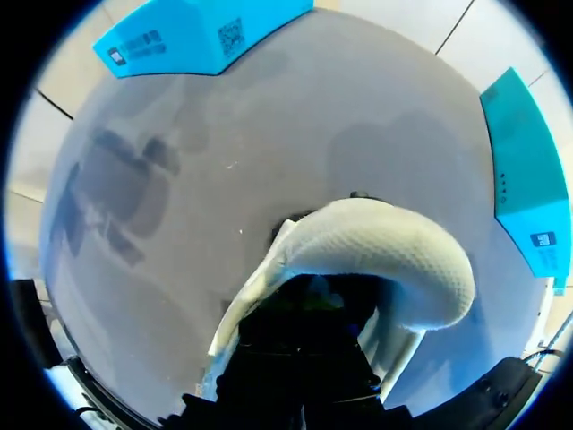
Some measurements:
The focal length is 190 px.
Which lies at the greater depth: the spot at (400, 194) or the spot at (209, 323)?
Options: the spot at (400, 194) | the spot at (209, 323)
the spot at (400, 194)
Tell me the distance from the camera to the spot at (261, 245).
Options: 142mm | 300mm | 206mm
142mm
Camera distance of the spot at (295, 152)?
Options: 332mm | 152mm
152mm
